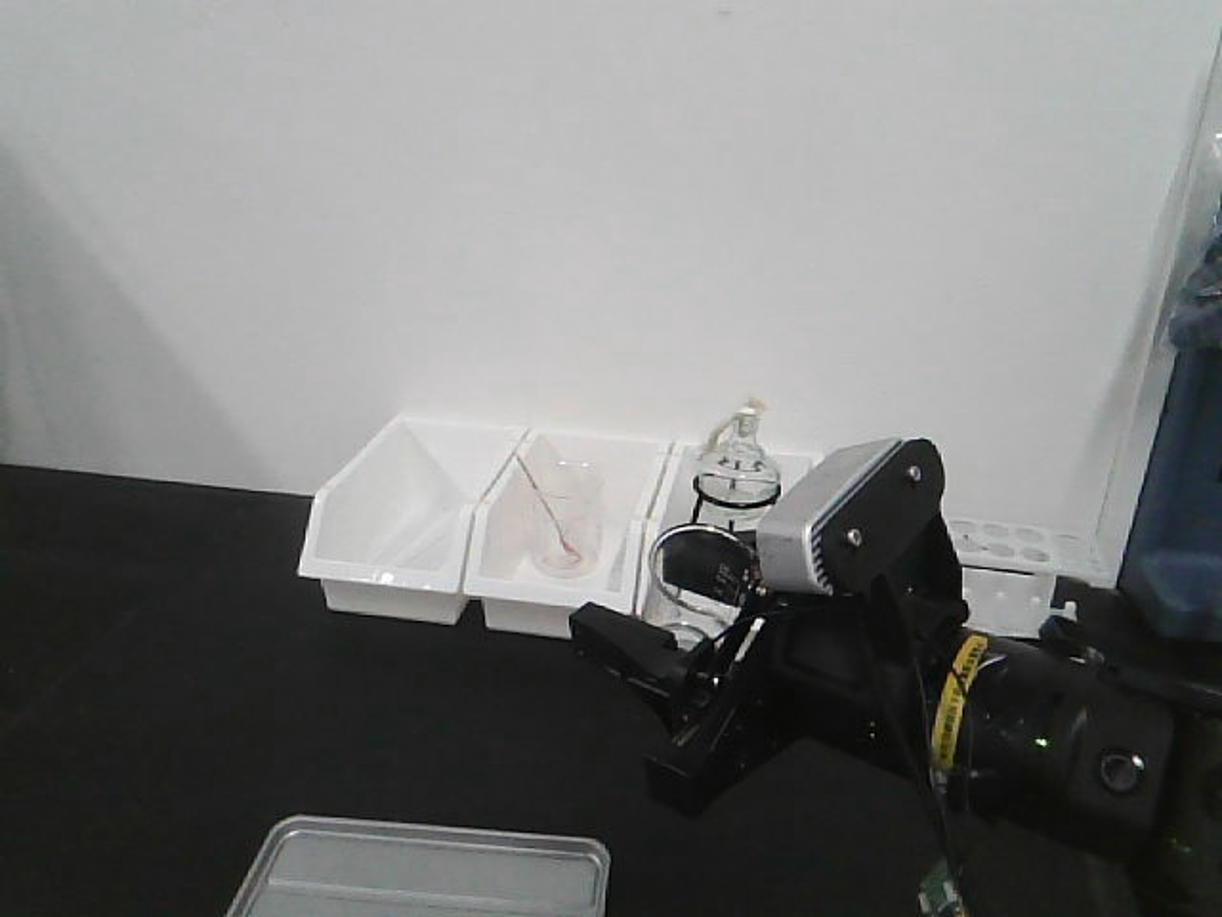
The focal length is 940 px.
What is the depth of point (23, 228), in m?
1.070
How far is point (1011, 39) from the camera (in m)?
0.791
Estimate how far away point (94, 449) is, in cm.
118.6
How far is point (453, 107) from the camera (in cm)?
91.4
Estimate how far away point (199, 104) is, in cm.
97.2
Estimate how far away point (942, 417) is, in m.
0.932
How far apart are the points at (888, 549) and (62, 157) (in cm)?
105.7
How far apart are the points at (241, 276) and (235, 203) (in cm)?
8.0
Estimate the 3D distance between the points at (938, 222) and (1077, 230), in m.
0.119
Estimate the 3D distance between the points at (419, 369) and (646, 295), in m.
0.271
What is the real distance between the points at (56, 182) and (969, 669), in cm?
109.7
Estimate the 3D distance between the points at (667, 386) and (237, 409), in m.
0.524
